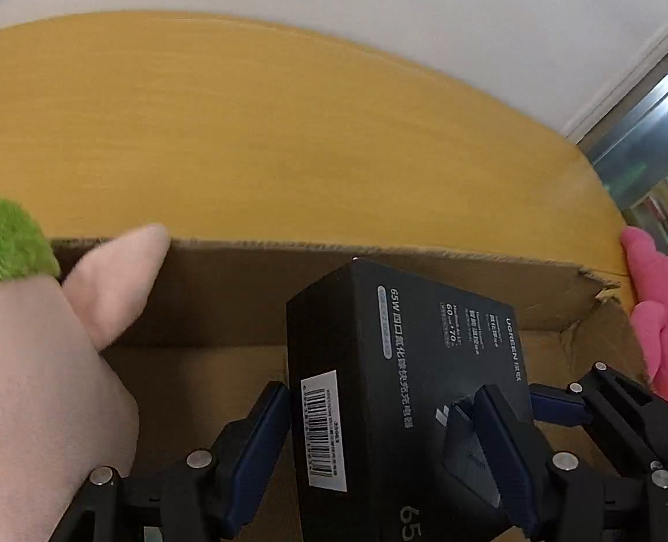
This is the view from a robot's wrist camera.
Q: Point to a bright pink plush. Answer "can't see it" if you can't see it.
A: 664,322
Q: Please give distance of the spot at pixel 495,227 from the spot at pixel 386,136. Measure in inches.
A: 6.2
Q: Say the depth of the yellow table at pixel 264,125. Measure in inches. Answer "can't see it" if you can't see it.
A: 12.3
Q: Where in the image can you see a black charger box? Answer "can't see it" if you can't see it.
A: 397,415
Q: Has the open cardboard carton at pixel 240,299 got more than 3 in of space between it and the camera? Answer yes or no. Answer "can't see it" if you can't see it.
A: Yes
